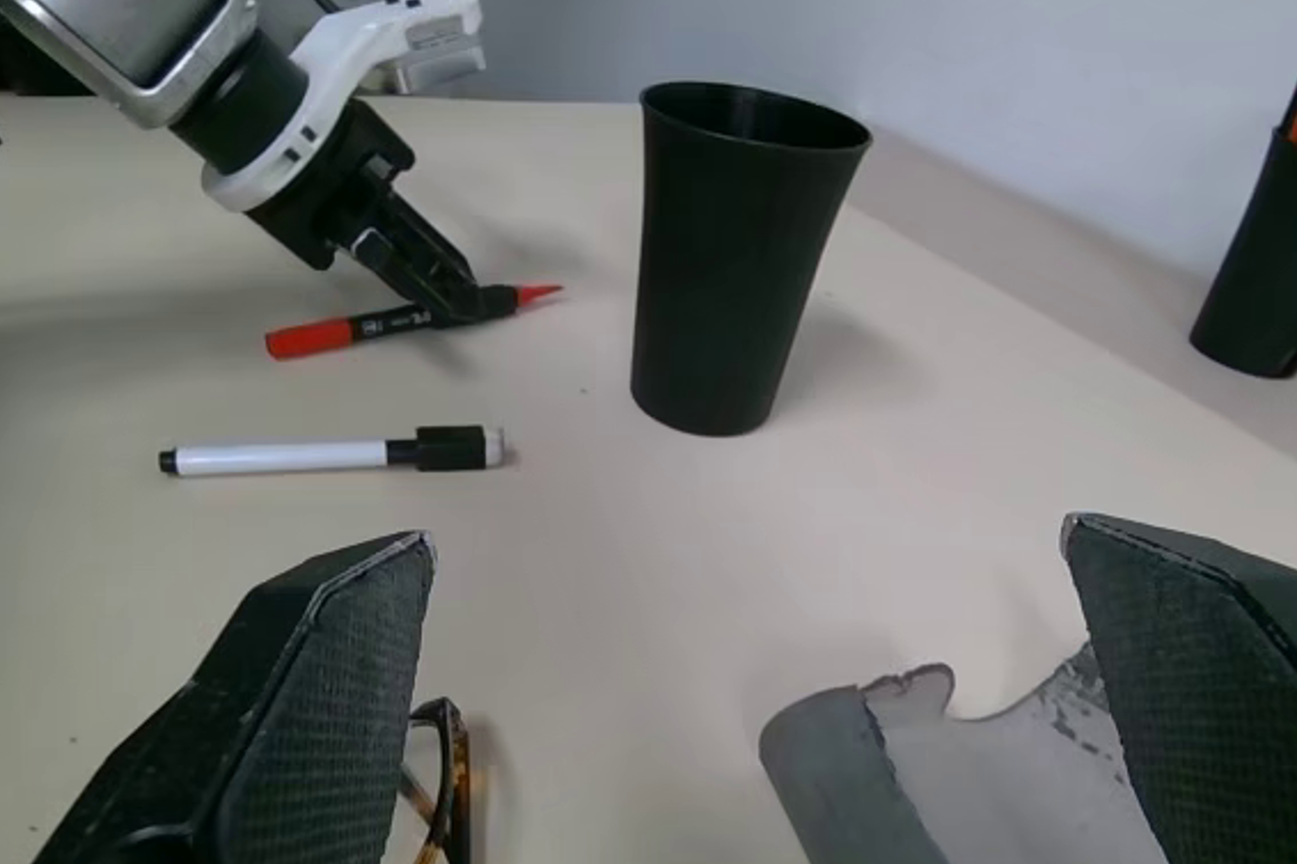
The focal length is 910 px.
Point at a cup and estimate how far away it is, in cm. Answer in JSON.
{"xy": [741, 257], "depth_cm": 30.6}
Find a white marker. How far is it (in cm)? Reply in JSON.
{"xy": [326, 452], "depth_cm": 30.0}
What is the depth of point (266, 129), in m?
0.305
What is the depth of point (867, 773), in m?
0.196
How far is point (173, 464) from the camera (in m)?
0.284
